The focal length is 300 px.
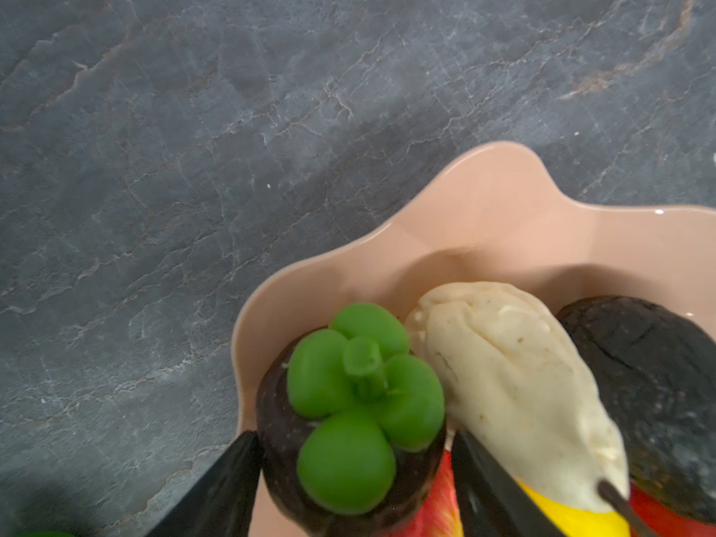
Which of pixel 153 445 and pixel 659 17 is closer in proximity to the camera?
pixel 153 445

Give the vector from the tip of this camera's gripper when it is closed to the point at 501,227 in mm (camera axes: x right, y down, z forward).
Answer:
(63, -69, 37)

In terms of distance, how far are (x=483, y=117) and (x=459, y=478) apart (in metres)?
0.17

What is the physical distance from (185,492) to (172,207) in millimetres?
143

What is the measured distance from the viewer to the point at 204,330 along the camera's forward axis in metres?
0.16

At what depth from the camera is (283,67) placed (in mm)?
165

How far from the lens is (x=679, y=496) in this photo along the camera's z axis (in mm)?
104

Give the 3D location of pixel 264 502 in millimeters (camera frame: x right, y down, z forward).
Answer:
(-36, 84, 113)

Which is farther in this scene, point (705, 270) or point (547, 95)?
point (547, 95)

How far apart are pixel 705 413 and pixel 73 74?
0.30m

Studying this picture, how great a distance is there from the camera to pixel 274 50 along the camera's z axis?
16.4 centimetres

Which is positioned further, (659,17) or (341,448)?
(659,17)

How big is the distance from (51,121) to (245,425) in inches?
6.84

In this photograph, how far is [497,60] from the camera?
0.18 meters

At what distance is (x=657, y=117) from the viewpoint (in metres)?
0.19

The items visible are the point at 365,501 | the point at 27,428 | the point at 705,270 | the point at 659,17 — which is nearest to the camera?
the point at 365,501

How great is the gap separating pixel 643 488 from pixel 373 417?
12.2cm

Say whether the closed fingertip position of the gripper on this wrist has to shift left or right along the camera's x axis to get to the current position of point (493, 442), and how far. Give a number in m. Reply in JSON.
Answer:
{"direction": "right", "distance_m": 0.041}

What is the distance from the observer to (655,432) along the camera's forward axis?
10.3cm

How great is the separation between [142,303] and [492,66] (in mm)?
231

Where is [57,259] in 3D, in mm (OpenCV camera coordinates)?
(-154, -4, 153)

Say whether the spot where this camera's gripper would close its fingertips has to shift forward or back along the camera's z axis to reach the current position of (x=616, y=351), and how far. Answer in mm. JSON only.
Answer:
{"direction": "forward", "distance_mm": 19}

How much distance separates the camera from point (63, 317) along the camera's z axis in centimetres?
15.3

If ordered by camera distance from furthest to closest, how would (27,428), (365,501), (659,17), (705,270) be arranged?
(659,17), (27,428), (705,270), (365,501)

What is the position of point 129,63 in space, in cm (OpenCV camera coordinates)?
(-11.8, -9.9, 15.7)

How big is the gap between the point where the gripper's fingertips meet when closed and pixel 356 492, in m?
0.03

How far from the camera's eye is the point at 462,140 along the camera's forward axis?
0.17m
